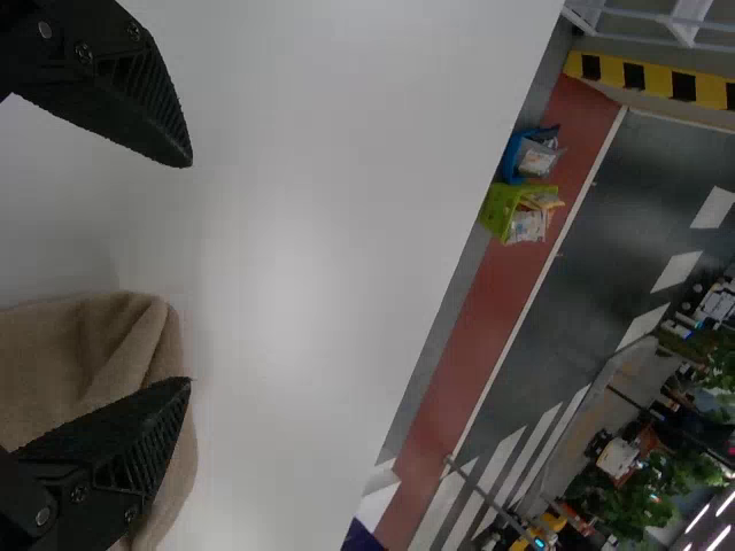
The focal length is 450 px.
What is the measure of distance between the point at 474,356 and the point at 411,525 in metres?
2.015

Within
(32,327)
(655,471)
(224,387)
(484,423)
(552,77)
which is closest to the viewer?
(32,327)

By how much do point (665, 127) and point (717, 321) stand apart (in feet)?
20.705

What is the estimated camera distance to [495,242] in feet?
7.976

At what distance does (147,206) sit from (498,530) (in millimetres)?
7729

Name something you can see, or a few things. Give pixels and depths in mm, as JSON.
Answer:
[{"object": "towel", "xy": [80, 350], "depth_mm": 317}]

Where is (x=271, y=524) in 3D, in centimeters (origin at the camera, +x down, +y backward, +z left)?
(36.4, -64.4, 13.7)

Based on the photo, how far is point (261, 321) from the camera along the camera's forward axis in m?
0.442

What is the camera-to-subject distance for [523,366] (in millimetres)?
3844

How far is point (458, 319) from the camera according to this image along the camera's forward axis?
2.600 m

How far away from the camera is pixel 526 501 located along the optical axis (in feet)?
22.951

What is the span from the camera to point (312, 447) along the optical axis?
615 millimetres

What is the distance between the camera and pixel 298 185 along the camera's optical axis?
0.391m

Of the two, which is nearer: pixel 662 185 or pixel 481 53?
pixel 481 53

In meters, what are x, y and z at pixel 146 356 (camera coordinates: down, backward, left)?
(0.062, -0.328, 0.161)

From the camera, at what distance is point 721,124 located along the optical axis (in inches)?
80.12

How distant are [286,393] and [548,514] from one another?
9.266 meters

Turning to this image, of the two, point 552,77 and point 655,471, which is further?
point 655,471
